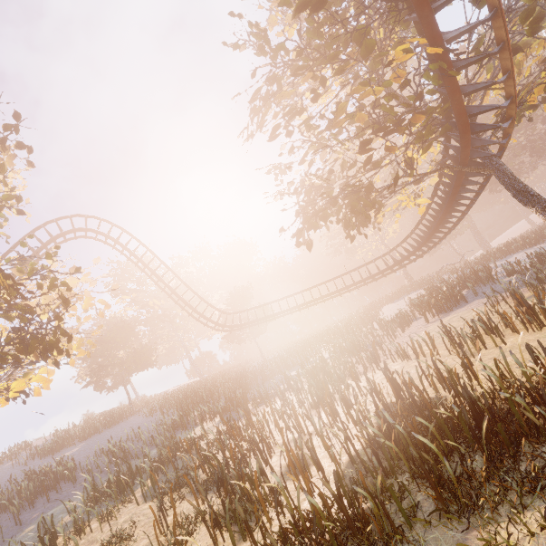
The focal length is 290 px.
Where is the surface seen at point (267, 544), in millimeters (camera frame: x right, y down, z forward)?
(-110, 5222, 5465)

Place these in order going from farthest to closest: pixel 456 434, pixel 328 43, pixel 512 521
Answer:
pixel 328 43 → pixel 456 434 → pixel 512 521

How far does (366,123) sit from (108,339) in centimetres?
3912

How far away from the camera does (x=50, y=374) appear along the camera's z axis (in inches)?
487

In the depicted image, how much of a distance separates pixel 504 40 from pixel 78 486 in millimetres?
25272

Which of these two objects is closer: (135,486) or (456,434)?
(456,434)

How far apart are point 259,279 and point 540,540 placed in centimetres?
6847

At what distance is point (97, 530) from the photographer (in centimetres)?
979

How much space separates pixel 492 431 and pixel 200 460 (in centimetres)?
901

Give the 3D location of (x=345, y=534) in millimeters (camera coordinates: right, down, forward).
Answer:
(1207, 4384, 4786)

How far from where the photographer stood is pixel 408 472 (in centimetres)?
556

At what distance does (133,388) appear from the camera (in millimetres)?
49737

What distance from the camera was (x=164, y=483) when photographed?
37.5ft

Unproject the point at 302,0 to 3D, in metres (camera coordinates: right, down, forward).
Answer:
(0.75, -6.88, 7.47)

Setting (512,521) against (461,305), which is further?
(461,305)

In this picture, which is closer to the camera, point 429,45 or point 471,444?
point 471,444

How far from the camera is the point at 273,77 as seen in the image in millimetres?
13634

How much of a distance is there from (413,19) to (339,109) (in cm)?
298

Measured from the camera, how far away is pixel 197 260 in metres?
72.4

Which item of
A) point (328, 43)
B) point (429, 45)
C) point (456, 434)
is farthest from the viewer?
point (328, 43)

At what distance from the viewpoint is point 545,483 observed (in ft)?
14.7

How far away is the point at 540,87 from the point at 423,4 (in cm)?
970

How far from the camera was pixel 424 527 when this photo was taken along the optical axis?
4.45 meters
